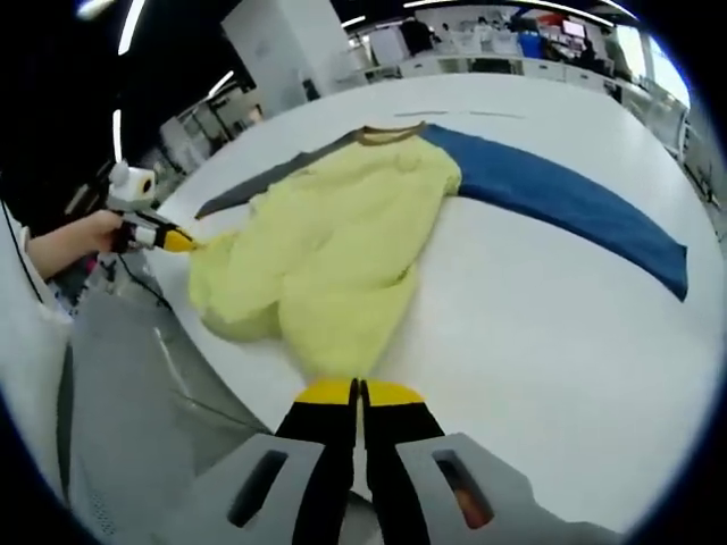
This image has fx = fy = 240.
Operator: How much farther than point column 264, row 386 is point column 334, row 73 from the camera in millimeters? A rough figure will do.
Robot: 1922 millimetres
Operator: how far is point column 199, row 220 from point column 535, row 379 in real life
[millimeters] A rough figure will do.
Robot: 680 millimetres
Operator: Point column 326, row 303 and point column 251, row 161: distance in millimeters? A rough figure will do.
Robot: 677 millimetres
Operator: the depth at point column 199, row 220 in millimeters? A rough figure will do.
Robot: 506 millimetres
